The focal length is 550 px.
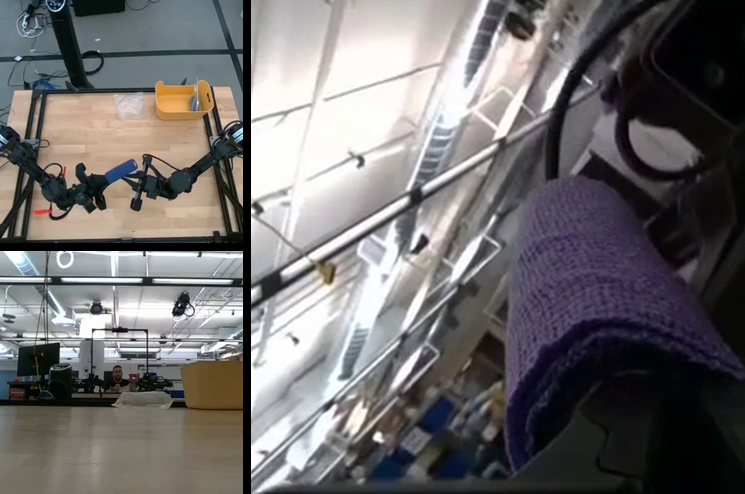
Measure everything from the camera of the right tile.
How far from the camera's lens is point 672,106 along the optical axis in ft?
0.632

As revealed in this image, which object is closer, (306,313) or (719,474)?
(719,474)

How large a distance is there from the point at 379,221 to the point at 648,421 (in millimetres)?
3704

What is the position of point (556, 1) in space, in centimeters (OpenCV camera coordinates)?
(48.3, -198.2, 452.2)

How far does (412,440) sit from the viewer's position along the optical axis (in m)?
5.496

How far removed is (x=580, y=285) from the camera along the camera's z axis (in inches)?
4.01

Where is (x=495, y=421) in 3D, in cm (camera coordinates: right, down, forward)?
(-1.1, 121.6, 388.4)

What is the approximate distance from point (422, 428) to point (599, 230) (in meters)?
5.781

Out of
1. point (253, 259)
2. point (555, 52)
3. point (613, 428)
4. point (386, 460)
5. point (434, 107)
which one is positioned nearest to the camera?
point (613, 428)

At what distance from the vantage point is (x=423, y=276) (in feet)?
19.357

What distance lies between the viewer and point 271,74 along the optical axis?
3.293 meters

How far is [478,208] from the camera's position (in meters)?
5.773

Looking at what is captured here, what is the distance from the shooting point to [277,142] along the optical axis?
3.614m

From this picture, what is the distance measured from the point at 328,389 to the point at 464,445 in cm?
213.9

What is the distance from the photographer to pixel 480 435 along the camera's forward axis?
156.64 inches

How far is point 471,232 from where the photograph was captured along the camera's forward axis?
19.221ft

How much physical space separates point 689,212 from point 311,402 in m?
5.989

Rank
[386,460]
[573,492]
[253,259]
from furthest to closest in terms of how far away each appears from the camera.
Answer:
[386,460], [253,259], [573,492]

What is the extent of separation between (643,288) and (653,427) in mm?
37

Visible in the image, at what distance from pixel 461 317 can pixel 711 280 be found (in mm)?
5703

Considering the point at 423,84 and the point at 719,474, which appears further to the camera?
the point at 423,84

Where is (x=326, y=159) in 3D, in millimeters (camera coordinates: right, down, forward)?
(-1149, -602, 4191)

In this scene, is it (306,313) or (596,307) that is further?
(306,313)
